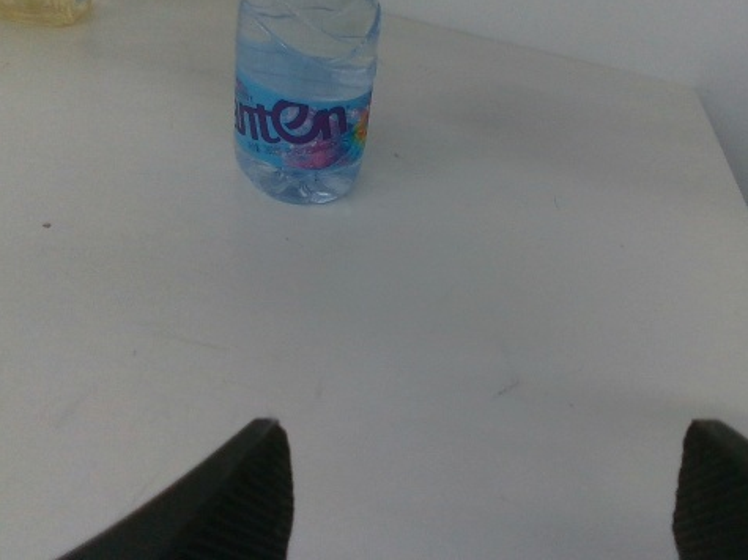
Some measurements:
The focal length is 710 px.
> What's the left-right separation from the fingertips to the bottle near (306,41)? Reply in plain English.
Relative to the jaws, the side-to-side position of the bottle near (306,41) is 7.3cm left.
> What forward advance puts the fingertips level with the bottle near (306,41)? Reply in plain English.
The axial distance from the jaws to the bottle near (306,41) is 23.7cm.
